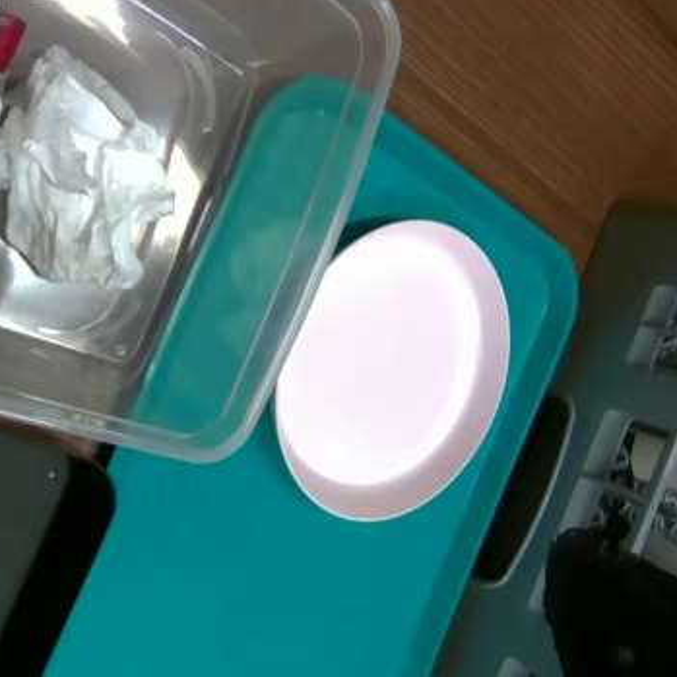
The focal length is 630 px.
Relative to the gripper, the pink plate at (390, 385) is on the right.
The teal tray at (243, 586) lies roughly 309 millimeters from the fingertips.
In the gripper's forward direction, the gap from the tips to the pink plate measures 281 millimeters.
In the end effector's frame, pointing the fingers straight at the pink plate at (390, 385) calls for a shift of 93 millimeters to the right and 141 millimeters down.
